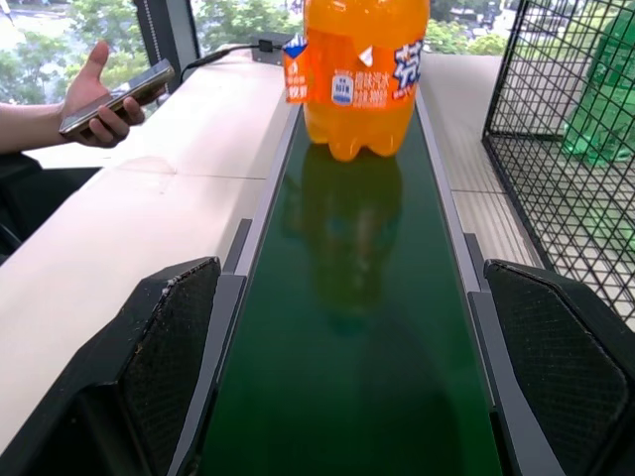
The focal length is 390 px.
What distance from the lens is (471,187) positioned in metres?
0.331

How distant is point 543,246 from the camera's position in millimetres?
276

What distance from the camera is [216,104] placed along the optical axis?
19.51 inches

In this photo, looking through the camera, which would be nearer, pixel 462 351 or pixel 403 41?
pixel 462 351

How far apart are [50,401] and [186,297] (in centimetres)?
2.9

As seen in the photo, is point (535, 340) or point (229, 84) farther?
point (229, 84)

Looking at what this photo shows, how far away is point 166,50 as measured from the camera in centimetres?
83.5

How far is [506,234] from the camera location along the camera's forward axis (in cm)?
28.4

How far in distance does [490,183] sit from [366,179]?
16.5 cm

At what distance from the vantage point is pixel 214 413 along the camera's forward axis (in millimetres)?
123

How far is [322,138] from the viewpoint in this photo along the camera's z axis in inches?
9.78

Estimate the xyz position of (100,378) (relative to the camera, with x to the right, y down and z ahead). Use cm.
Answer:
(-3.1, 2.0, 5.6)

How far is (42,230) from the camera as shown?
312mm

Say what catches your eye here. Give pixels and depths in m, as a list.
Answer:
- bottle (366, 80): 0.211 m

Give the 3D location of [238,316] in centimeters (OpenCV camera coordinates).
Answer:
(-3.0, 3.0, 15.3)

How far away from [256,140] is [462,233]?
0.284 m

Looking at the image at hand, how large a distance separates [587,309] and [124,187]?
14.76 inches

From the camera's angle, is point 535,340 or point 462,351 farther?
point 462,351
